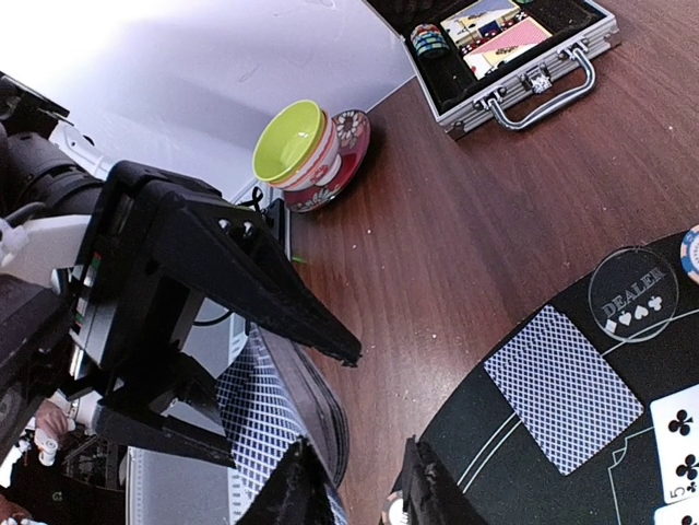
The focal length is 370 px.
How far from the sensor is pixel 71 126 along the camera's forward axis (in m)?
0.34

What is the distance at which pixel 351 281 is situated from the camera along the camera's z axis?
14.55 inches

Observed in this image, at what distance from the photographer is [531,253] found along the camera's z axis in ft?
0.82

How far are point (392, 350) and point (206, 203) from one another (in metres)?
0.22

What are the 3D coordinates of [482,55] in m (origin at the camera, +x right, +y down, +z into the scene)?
(0.132, -0.212, 0.330)

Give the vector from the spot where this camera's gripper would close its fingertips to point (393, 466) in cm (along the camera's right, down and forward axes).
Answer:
(2.8, 10.4, 16.2)

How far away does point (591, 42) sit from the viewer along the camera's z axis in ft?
0.81

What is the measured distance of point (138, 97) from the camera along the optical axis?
48.0 centimetres

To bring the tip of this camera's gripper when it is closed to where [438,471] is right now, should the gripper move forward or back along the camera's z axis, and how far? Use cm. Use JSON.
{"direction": "back", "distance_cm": 2.0}

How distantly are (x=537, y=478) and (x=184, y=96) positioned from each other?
62.3 centimetres

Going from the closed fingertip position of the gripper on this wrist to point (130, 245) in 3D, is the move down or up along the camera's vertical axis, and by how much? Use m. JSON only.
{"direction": "up", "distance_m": 0.059}

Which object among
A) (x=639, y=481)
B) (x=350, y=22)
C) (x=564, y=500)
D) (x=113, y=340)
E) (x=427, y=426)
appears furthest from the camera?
(x=350, y=22)

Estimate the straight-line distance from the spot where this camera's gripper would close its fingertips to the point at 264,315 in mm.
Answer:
51

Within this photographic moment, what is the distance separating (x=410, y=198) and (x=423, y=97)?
146mm

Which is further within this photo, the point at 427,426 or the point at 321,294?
the point at 321,294

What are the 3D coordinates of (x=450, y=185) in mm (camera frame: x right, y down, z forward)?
(88, -68, 330)

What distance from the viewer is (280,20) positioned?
42.5 centimetres

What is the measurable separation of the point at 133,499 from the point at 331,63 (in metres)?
0.85

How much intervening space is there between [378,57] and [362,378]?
16.90 inches

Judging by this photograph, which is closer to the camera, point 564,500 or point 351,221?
point 564,500

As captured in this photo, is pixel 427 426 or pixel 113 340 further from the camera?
pixel 427 426

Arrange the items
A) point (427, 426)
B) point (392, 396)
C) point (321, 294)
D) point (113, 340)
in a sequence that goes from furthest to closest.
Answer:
point (321, 294)
point (392, 396)
point (427, 426)
point (113, 340)

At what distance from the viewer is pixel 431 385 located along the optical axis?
0.26 metres

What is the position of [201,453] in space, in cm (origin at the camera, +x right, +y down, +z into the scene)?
(-5.8, 7.3, 12.0)

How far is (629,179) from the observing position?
0.694 ft

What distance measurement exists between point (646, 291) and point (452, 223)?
0.17 metres

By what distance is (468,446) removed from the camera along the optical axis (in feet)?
0.72
